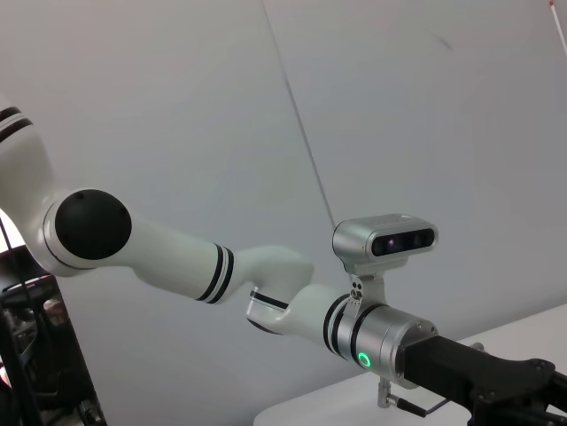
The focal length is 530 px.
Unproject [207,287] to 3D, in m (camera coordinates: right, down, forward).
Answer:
(-0.091, 0.080, 0.595)

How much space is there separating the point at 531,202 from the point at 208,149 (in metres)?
0.575

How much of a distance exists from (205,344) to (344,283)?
0.859 feet

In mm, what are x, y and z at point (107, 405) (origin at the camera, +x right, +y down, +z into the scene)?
(-309, 323, 920)

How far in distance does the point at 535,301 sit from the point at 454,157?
300 mm

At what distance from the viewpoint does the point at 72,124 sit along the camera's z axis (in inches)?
34.95

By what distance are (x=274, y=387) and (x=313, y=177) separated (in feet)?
1.225

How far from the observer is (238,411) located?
0.939 m

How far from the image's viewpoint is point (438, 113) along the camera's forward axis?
0.935 metres

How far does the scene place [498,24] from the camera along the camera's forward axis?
93.1 cm

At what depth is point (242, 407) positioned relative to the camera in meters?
0.939

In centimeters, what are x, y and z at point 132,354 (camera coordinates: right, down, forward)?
(-26.7, 23.7, 91.7)

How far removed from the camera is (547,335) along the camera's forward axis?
2.865ft

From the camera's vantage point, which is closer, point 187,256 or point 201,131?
point 187,256

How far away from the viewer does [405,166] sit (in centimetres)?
93.7

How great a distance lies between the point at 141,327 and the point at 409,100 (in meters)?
0.601

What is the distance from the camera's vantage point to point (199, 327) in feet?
3.029

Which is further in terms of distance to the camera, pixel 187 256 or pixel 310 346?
pixel 310 346

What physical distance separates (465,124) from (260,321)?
0.529 metres

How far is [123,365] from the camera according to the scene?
3.009ft

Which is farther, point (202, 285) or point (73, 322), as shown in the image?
point (73, 322)
